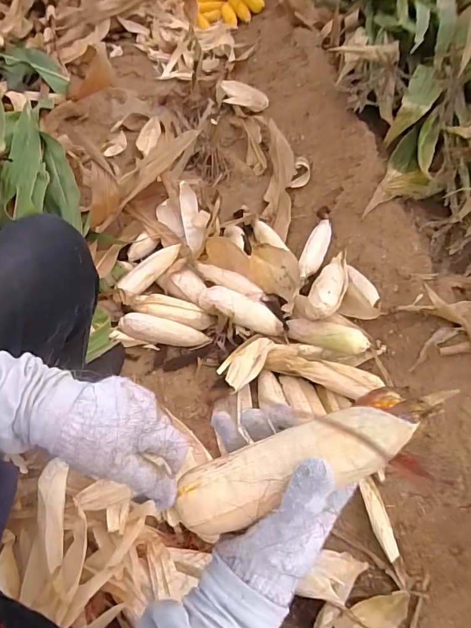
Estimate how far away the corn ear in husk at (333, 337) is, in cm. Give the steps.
Edge pixels: (286, 323), (370, 347)
Actual span ≈ 18.7 cm
Apparent span = √((370 − 286)² + (347 − 323)²) = 87 px
Focal length ≈ 440 px
Distance from the camera = focal length × actual span / apparent span = 440 × 18.7 / 87 = 94.6 cm
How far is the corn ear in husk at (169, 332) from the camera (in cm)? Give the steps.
Edge pixels: (119, 321), (207, 343)
Actual span ≈ 21.1 cm
Apparent span = √((207 − 119)² + (343 − 321)²) = 91 px
Distance from the camera = focal length × actual span / apparent span = 440 × 21.1 / 91 = 102.0 cm
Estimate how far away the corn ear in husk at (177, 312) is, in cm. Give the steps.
Edge pixels: (133, 298), (214, 322)
Actual span ≈ 20.0 cm
Apparent span = √((214 − 133)² + (322 − 298)²) = 84 px
Distance from the camera = focal length × actual span / apparent span = 440 × 20.0 / 84 = 104.8 cm
